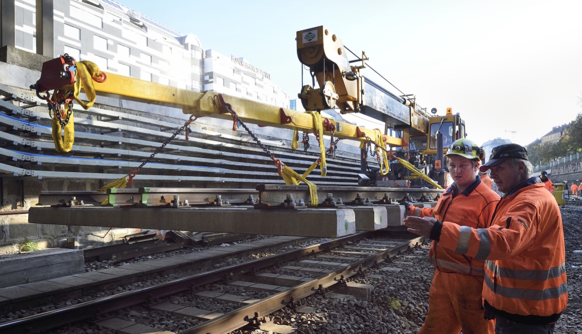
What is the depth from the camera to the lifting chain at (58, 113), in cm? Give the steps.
Edges: (62, 103), (62, 127)
Physical span across the view ≈ 27.3 cm
Span in the image = 127 - 103 = 24 px
Focal length ≈ 360 px
Depth = focal length * physical span / span in the image = 360 * 27.3 / 24 = 409.5 cm
